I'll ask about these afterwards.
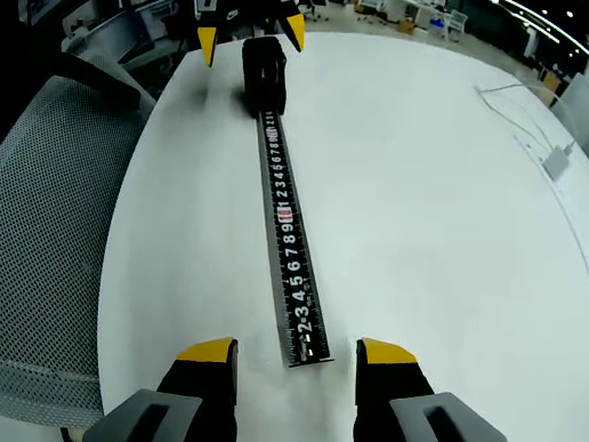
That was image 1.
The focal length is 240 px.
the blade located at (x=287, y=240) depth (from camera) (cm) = 16.2
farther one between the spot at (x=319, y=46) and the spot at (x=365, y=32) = spot at (x=365, y=32)
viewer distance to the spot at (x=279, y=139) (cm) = 21.6
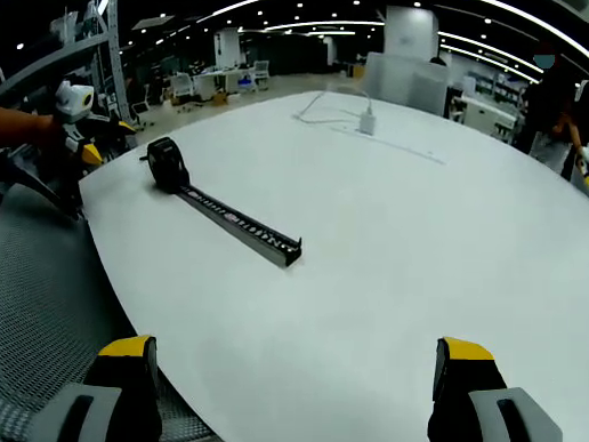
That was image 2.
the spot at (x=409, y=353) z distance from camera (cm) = 16.2
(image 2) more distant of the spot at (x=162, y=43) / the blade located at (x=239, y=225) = spot at (x=162, y=43)
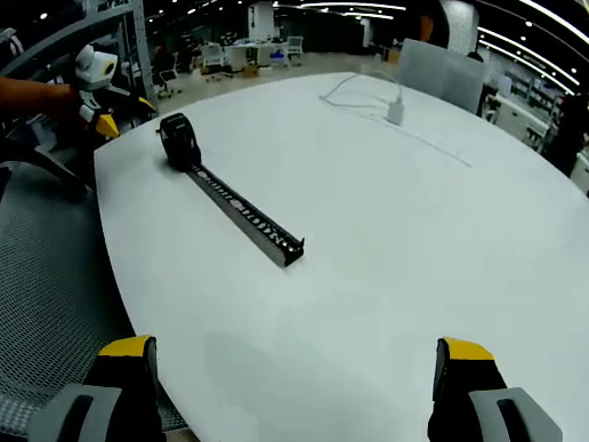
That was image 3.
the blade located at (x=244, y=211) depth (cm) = 26.8
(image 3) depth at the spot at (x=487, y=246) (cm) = 24.2
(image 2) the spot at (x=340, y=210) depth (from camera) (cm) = 31.3
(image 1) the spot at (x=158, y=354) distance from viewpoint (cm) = 12.7
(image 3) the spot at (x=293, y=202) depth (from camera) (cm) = 29.4
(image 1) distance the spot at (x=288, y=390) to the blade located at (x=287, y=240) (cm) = 9.8
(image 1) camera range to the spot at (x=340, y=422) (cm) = 10.7
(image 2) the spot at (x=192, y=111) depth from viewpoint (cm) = 339.3
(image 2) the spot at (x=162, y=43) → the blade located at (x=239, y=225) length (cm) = 557.1
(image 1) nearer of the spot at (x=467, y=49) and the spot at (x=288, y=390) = spot at (x=288, y=390)
